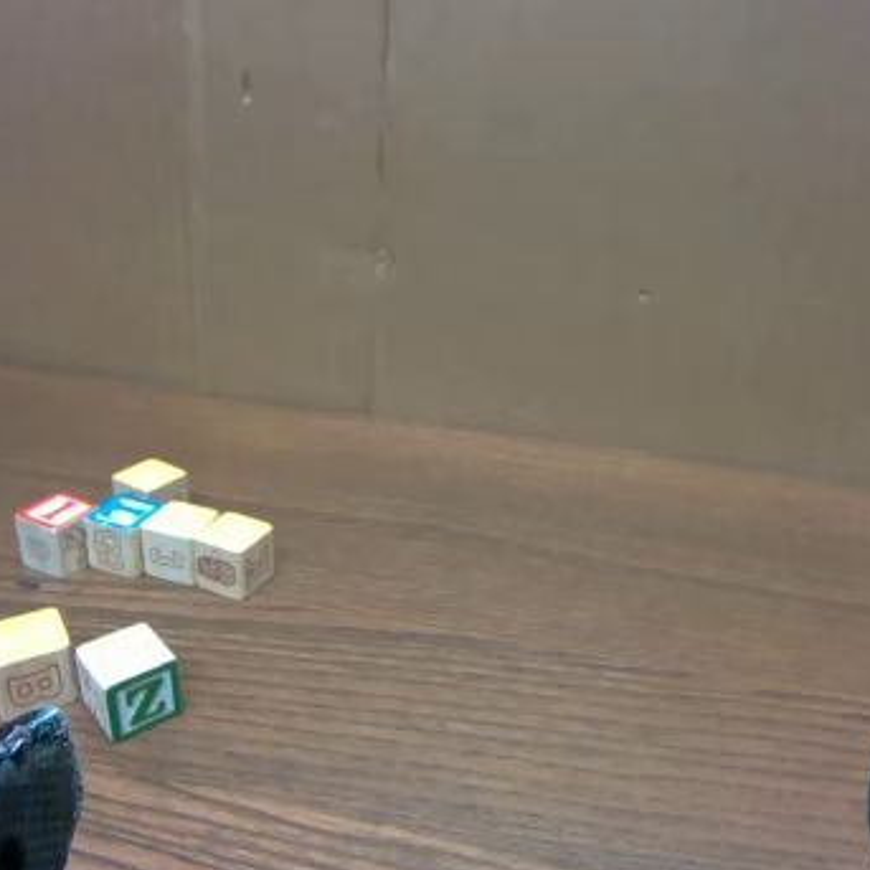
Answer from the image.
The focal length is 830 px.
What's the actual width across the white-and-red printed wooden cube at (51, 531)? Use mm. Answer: My estimate is 33mm.
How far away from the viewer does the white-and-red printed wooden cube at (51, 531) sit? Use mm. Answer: Depth: 415mm.
